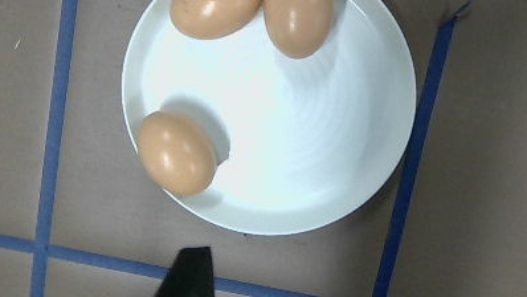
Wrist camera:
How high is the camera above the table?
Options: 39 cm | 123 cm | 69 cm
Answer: 39 cm
